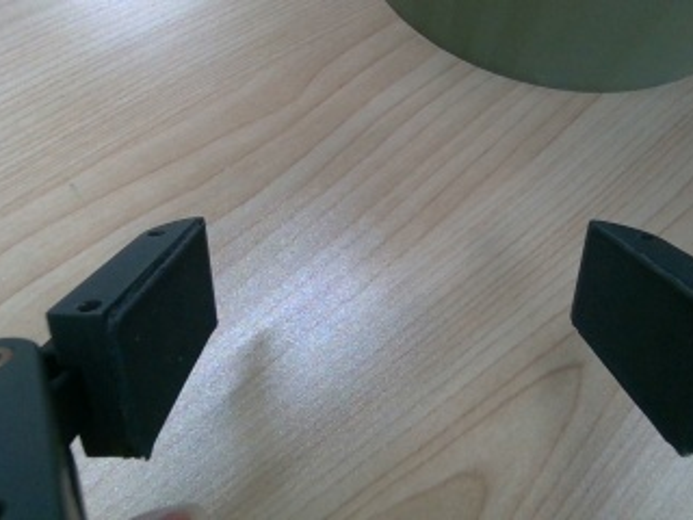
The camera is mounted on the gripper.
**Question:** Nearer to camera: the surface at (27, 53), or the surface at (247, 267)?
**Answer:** The surface at (247, 267)

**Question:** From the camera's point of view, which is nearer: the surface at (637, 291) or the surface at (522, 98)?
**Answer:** The surface at (637, 291)

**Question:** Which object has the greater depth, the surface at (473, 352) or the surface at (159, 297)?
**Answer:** The surface at (473, 352)

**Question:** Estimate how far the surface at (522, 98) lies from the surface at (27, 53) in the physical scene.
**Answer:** 17.4 cm

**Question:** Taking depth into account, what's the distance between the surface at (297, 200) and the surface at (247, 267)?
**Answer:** 2.6 cm

